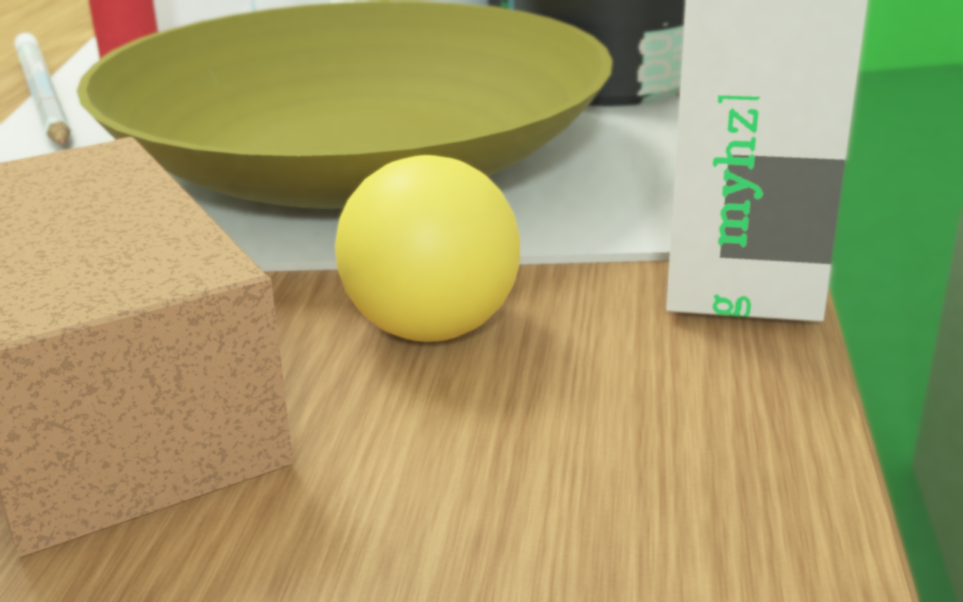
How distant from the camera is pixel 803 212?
26.5 centimetres

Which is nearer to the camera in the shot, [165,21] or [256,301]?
[256,301]

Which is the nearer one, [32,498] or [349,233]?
[32,498]

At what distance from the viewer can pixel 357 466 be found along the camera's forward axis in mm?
234

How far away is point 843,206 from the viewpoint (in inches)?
87.85

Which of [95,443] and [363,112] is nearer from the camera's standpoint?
[95,443]

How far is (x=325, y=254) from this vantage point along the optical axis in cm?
31.8

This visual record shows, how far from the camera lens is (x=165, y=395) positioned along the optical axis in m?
0.212

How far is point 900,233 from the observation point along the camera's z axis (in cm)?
211.6

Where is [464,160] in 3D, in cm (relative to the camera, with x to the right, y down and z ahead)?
(-0.5, -3.8, 30.8)

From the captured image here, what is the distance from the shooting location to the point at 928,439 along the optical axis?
1416 millimetres

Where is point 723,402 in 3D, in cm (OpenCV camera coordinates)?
(5.4, 2.3, 25.2)

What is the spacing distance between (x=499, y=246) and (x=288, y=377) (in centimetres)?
5.8

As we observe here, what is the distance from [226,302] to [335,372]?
0.195 feet

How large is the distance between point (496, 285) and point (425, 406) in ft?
0.106

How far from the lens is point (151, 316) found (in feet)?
0.670

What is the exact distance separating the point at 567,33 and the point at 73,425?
246 millimetres
